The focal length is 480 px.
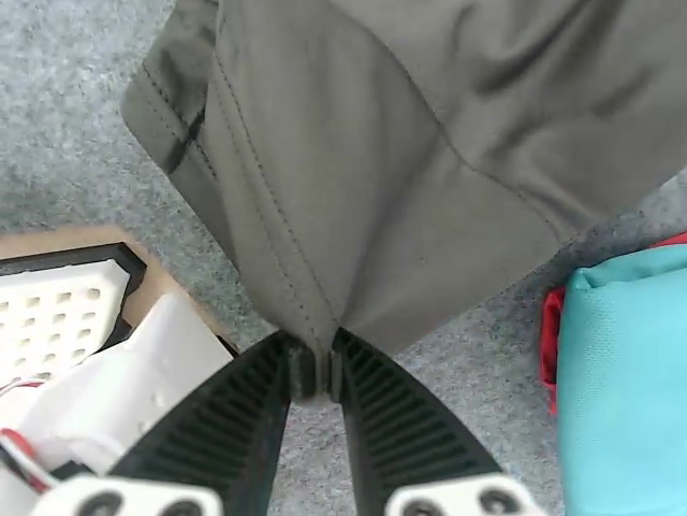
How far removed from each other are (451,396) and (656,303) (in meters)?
0.099

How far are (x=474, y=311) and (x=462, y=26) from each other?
0.116 meters

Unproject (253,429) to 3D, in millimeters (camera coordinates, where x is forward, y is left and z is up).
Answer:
(93, 19, -33)

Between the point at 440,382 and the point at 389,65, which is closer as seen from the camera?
the point at 389,65

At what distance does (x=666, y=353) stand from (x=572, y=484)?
7.0 centimetres

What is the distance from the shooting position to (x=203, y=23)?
0.154 m

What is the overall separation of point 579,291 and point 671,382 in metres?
0.054

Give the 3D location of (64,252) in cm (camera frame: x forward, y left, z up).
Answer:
(18.6, 11.1, 0.3)

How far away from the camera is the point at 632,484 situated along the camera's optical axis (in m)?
0.199

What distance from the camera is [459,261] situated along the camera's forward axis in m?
0.187

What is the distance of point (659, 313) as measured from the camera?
172 millimetres

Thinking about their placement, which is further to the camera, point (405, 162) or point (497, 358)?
point (497, 358)

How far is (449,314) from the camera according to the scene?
0.638 feet

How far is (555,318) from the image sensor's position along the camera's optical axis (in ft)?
0.709

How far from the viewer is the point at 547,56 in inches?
6.78

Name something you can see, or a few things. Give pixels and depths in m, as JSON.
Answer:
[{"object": "olive shirt", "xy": [429, 140], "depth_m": 0.180}]

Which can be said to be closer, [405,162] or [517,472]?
[405,162]

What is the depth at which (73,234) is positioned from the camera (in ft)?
0.605
